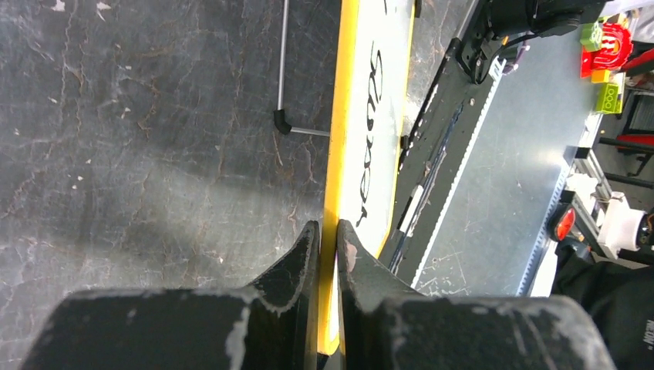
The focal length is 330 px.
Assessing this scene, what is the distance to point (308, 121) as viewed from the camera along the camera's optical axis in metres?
0.348

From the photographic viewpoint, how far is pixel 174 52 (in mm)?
266

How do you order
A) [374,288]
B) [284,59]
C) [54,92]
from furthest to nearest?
[284,59] → [54,92] → [374,288]

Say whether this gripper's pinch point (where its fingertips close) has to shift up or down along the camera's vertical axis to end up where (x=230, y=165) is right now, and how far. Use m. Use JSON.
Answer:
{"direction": "up", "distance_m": 0.038}

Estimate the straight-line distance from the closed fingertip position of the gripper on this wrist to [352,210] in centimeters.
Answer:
1.4

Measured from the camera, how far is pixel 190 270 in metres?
0.299

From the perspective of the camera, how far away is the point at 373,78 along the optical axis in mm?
173

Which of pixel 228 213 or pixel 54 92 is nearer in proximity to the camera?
pixel 54 92

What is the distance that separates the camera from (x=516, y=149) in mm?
606

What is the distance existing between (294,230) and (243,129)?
0.120 m

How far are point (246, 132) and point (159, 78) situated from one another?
0.271 feet

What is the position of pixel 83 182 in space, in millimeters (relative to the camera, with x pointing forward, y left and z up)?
(244, 184, 3)

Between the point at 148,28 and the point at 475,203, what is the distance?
507mm

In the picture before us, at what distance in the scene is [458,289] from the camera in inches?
22.11

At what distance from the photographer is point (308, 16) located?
1.082 feet

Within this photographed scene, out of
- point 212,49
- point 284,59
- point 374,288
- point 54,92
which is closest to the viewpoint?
point 374,288

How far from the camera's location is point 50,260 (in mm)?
240

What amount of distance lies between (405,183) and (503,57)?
29.3 centimetres

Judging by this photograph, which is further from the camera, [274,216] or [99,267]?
[274,216]

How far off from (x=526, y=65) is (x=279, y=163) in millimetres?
508

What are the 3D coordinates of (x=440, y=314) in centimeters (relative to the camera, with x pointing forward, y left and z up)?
(3.3, -1.1, -1.3)

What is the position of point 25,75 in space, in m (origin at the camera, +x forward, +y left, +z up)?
(0.218, 0.202, 0.074)

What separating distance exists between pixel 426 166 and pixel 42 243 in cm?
41.6

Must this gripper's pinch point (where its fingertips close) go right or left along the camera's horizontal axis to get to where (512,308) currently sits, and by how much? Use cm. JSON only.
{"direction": "right", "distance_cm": 2.0}

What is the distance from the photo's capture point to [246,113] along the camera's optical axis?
0.308 m

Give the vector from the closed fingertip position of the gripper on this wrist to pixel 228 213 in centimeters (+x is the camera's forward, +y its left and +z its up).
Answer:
(16.3, 9.5, -0.7)

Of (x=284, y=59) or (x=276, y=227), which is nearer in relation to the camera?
(x=284, y=59)
